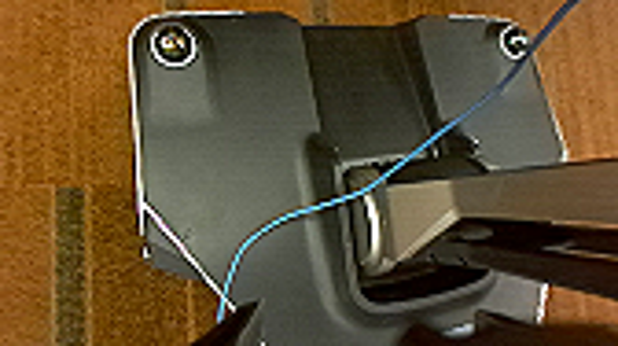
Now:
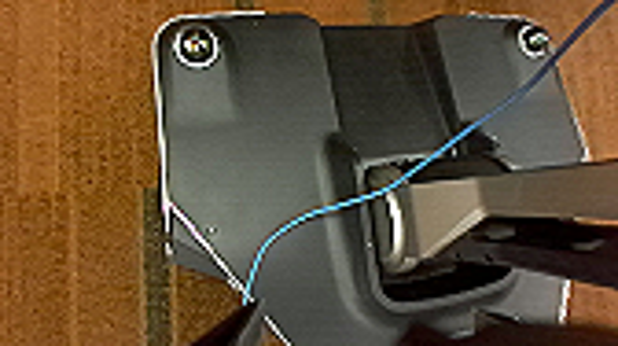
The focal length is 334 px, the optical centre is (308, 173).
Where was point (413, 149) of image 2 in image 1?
[395, 149]
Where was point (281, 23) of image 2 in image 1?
[262, 23]
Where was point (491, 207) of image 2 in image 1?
[466, 208]
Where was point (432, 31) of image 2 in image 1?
[413, 31]
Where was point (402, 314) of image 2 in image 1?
[381, 315]
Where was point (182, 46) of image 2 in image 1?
[158, 45]
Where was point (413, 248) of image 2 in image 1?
[391, 249]
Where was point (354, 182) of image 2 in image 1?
[333, 183]
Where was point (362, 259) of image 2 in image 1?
[340, 260]
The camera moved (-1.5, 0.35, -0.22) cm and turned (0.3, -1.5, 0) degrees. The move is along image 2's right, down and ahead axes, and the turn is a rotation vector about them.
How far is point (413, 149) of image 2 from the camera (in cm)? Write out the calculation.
Same point in image 1: (395, 149)
Lens distortion: small
Without the rotation = (395, 149) rotated by (-0.3, 1.5, 0) degrees = (404, 151)
Parallax in x = 404 - 413 = -9 px, too small to triangulate
Depth ≈ 49.2 cm
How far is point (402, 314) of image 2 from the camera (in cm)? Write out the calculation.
Same point in image 1: (381, 315)
Lens distortion: small
Without the rotation = (381, 315) rotated by (-0.3, 1.5, 0) degrees = (390, 318)
Parallax in x = 390 - 402 = -12 px
Pixels from centre = 390 - 308 = 82 px
Depth = (focal length × move right - pixels from centre × move ahead) / parallax = (334 × (-1.5) - 82 × (-0.22)) / (-12) = (-501 - (-18.04)) / (-12) = -482.96 / (-12) = 40.2 cm
